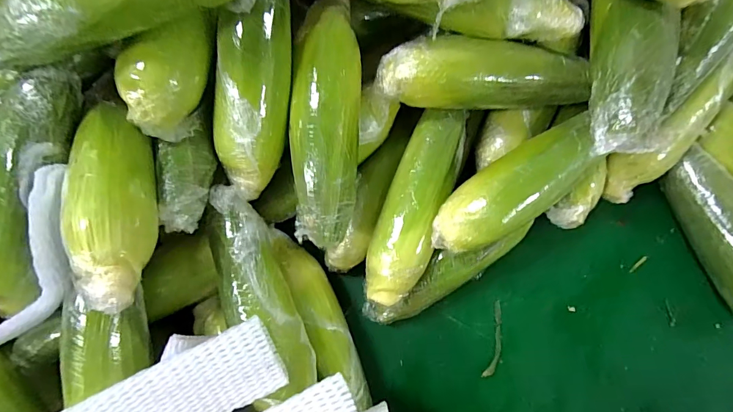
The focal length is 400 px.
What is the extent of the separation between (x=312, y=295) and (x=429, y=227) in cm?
13.1

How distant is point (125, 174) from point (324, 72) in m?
0.172

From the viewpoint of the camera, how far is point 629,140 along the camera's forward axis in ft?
1.077

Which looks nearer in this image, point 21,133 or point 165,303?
point 21,133

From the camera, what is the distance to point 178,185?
0.324 meters

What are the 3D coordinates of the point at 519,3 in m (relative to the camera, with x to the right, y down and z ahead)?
(0.127, -0.169, 0.336)

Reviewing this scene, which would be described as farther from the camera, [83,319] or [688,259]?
[688,259]

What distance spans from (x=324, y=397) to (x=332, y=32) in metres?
0.299

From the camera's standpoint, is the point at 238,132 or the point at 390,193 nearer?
the point at 238,132

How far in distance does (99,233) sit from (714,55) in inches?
20.81

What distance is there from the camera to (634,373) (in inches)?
17.35

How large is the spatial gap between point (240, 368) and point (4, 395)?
0.700 feet

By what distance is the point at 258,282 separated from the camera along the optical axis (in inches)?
13.35

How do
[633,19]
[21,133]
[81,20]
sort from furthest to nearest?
1. [633,19]
2. [21,133]
3. [81,20]

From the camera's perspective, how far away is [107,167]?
0.291 meters

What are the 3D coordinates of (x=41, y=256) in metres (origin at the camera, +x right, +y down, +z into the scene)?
(-0.233, 0.036, 0.284)

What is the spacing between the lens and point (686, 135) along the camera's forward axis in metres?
0.407

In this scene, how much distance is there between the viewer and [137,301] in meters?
0.329

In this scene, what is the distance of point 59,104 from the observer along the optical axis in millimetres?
305

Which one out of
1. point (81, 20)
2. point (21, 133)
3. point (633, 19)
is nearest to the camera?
point (81, 20)

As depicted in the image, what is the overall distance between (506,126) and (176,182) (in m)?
0.327

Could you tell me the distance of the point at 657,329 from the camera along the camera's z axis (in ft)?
1.475

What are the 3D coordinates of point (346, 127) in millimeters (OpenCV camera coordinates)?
(-18, -67, 344)
